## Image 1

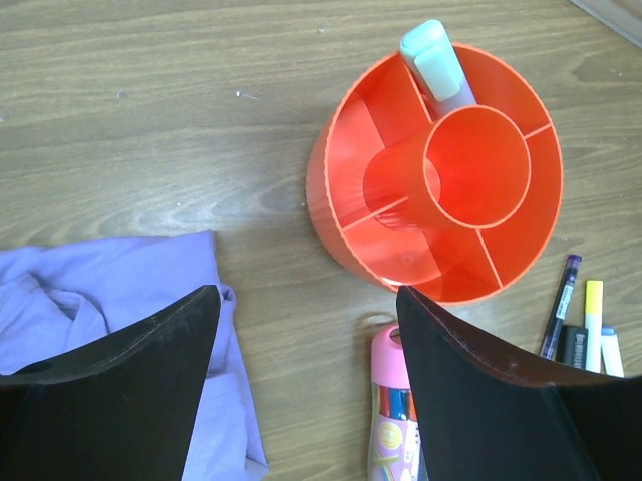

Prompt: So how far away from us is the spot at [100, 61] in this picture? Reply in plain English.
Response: Roughly 267mm from the viewpoint.

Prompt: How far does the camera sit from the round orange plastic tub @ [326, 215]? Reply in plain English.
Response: Approximately 219mm.

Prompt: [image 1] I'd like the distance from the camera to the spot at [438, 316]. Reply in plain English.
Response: Its depth is about 109mm.

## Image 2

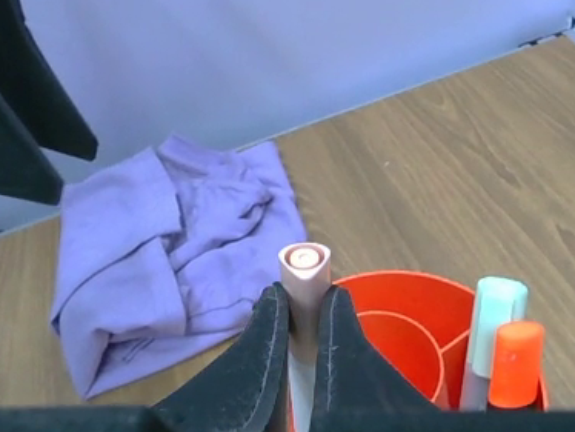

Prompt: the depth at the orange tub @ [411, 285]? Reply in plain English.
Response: I'd say 325mm.

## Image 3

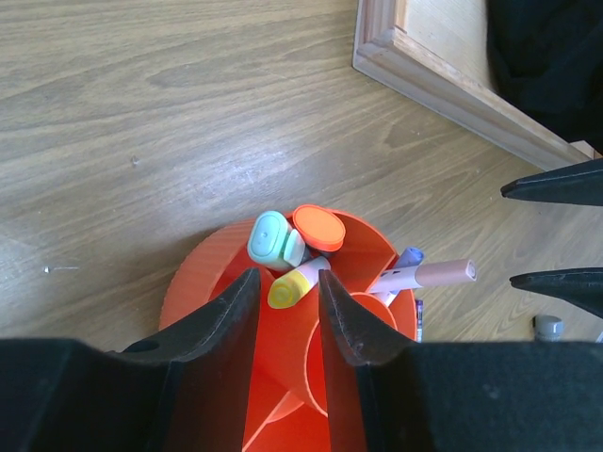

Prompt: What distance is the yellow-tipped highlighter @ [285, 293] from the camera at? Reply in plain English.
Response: Around 158mm.

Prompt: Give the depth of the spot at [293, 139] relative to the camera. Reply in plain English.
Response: Approximately 306mm.

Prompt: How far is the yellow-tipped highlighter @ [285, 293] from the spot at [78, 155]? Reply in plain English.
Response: Around 160mm, point to point.

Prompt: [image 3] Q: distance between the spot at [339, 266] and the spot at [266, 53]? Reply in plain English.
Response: Around 179mm, point to point.

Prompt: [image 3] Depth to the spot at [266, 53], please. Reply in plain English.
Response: Maybe 293mm.

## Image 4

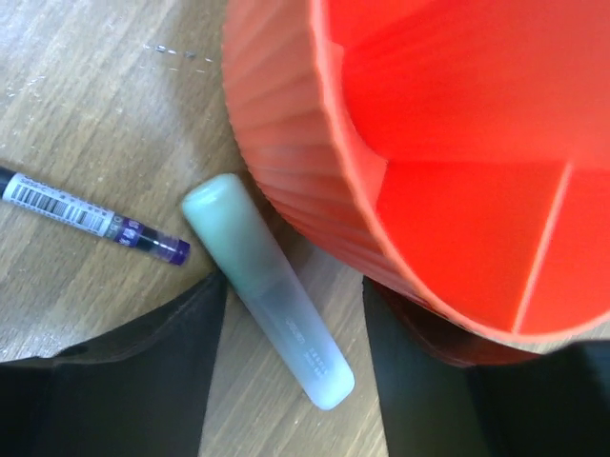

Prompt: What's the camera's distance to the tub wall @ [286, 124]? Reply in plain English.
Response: It's about 75mm away.

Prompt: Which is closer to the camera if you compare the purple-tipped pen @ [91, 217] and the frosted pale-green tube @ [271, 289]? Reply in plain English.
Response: The purple-tipped pen sits closer.

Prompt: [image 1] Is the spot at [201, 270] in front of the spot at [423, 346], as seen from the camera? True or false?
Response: False.

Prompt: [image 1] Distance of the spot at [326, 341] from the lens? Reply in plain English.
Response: Estimated at 306mm.

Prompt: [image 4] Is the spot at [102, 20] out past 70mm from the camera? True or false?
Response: True.

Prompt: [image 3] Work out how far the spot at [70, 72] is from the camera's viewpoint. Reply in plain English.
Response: About 219mm from the camera.

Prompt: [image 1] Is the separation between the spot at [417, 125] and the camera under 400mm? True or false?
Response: True.

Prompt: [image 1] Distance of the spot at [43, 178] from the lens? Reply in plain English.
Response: Roughly 262mm.

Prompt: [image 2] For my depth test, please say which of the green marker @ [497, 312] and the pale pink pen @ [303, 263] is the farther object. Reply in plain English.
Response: The green marker is the more distant one.

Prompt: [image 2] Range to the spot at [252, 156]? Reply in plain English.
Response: The camera is 559mm from the spot at [252, 156].

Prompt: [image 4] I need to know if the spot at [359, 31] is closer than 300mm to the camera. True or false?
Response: True.

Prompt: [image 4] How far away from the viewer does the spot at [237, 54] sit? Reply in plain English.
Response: It's roughly 94mm from the lens.

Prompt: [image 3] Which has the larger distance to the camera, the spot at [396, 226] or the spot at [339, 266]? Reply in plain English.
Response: The spot at [396, 226] sits farther back.

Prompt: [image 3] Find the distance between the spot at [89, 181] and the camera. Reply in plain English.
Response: It's roughly 224mm from the lens.

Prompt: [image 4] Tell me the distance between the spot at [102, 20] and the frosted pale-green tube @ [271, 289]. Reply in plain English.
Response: Straight line: 109mm.

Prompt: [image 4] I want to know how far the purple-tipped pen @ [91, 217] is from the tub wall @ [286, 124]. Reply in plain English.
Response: I'd say 84mm.

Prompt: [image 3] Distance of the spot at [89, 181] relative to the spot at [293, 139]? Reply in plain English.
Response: Just about 154mm.

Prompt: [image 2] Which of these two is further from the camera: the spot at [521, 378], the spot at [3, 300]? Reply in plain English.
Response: The spot at [3, 300], it's more distant.

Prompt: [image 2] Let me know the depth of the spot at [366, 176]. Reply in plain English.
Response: Estimated at 528mm.

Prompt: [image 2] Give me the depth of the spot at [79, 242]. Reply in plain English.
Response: Roughly 524mm.

